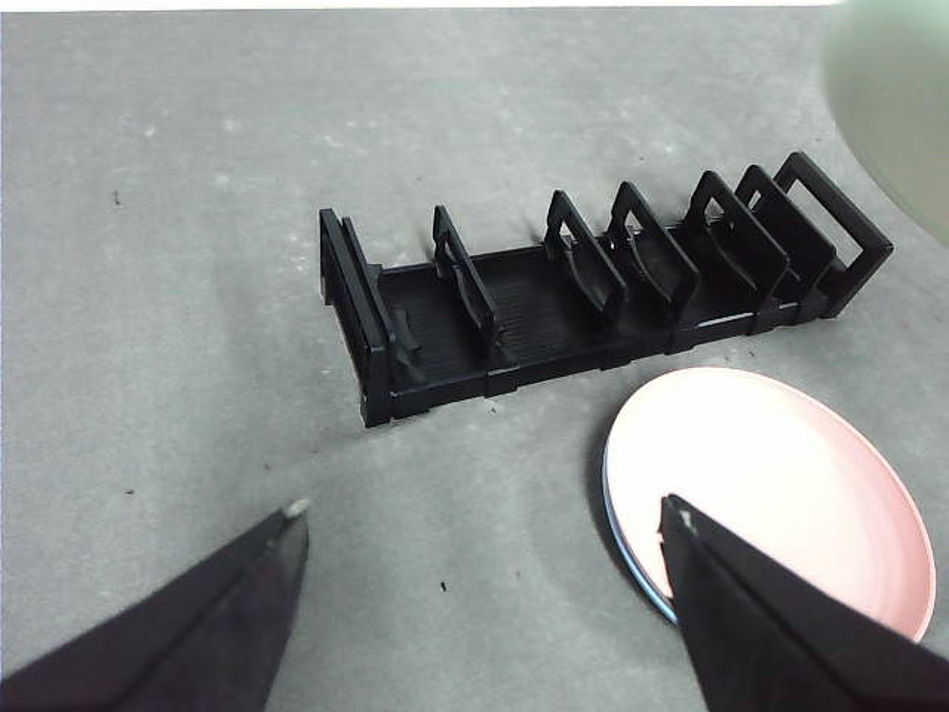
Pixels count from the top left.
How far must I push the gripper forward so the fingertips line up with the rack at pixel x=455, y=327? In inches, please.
About 13.7 in along the axis.
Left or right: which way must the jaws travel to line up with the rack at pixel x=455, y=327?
left
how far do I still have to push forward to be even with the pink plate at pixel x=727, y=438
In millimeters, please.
The pink plate at pixel x=727, y=438 is 305 mm ahead.
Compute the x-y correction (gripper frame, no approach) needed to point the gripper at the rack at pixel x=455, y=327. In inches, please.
To line the gripper up with the rack at pixel x=455, y=327 in its own frame, it should move 0.9 in to the left and 3.0 in down.
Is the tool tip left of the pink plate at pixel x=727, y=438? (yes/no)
yes
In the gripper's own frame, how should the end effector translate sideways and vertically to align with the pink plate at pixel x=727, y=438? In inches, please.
Move 6.4 in to the right and 5.6 in down.
